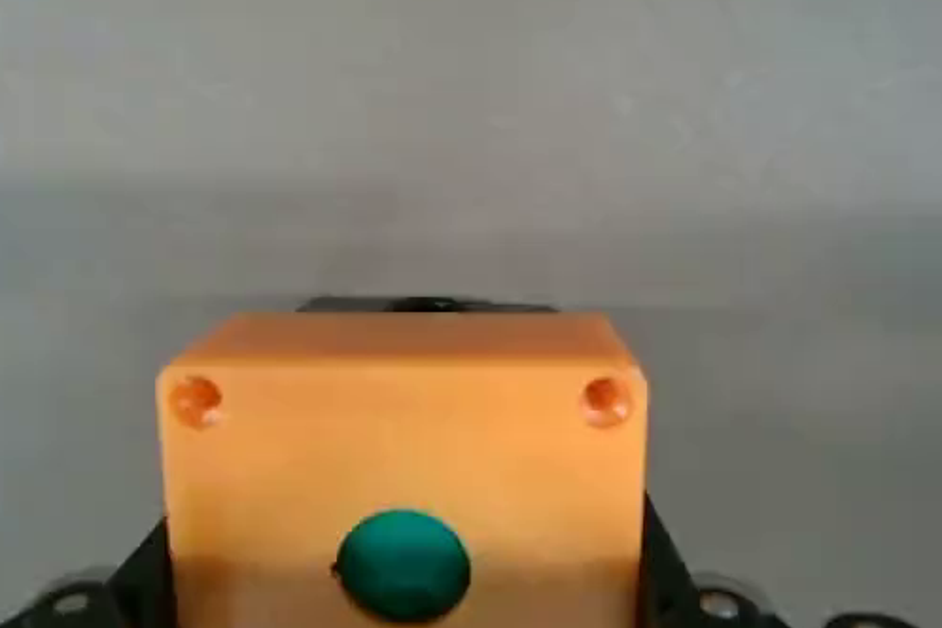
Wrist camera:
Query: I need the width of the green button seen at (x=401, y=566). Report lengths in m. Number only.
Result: 0.022
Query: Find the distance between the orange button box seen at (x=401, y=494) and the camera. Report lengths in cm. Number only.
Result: 11.6
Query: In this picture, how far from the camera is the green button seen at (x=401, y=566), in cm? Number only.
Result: 11.8
